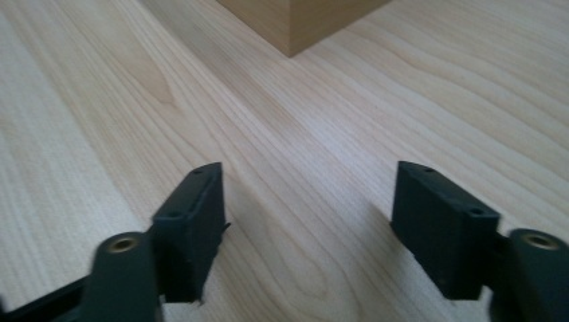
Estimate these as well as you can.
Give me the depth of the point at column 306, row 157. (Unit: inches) 4.8 in from the camera.
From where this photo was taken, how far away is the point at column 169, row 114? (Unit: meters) Roughly 0.134 m.
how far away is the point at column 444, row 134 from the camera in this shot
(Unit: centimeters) Estimated at 12.7 cm.
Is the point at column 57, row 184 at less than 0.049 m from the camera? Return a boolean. false
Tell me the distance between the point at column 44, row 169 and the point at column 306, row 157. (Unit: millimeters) approx 108 mm
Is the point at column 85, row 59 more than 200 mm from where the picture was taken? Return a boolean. false
